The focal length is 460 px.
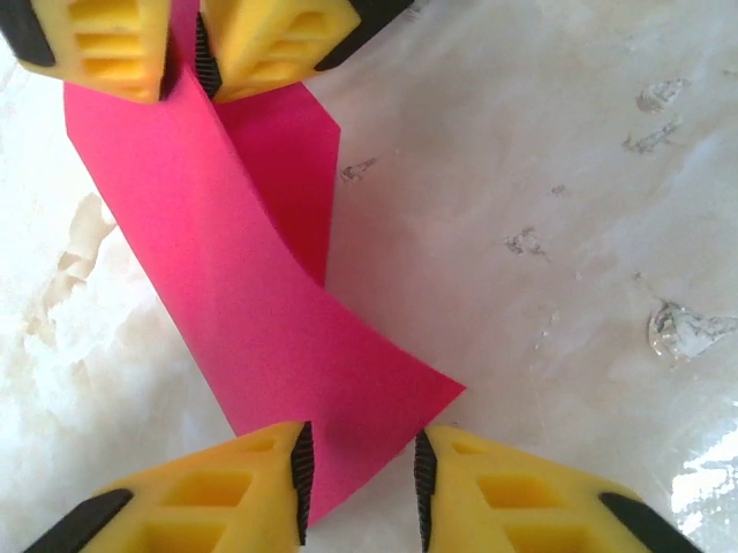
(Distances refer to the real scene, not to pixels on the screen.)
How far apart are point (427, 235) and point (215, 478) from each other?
86mm

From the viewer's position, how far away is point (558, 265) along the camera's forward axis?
116 millimetres

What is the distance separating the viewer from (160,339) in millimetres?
173

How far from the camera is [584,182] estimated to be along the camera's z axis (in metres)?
0.115

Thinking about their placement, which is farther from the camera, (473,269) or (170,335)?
(170,335)

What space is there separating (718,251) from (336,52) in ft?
0.323

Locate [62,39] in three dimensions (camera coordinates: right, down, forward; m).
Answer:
(-0.052, -0.042, 0.078)

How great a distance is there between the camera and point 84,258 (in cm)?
19.4

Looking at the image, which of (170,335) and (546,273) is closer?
(546,273)

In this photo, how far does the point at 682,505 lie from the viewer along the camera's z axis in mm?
103

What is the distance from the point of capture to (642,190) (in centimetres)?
10.9

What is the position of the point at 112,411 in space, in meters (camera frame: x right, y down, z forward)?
(-0.101, 0.053, 0.183)

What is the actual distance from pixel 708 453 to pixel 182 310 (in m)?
0.155

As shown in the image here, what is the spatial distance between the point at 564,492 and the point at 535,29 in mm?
114

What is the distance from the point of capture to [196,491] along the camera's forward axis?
70mm

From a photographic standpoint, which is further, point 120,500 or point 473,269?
point 473,269

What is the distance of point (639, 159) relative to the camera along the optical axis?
0.110 metres
